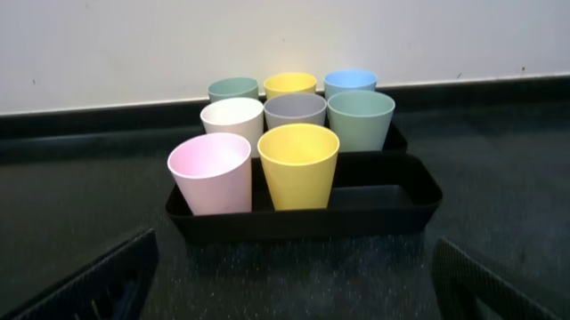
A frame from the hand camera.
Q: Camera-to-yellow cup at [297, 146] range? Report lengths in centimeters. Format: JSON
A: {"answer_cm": 29.8}
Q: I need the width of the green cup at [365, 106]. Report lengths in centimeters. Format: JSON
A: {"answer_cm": 6.5}
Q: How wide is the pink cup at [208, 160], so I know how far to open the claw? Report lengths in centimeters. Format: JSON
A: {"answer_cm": 6.6}
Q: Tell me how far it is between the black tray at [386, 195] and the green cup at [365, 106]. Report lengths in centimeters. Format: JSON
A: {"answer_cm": 11.2}
